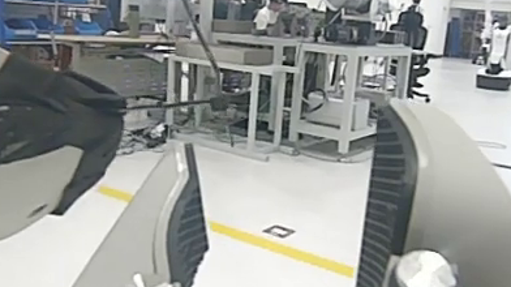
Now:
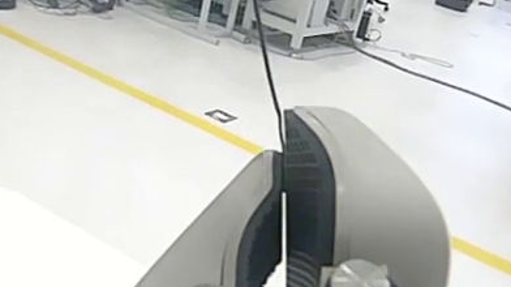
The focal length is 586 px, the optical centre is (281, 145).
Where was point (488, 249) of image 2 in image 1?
out of view
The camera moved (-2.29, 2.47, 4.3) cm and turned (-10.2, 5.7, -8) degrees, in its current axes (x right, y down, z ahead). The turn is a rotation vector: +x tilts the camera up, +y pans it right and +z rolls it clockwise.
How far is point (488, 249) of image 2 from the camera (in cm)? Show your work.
In image 1: out of view, so can't triangulate
Depth: about 216.7 cm
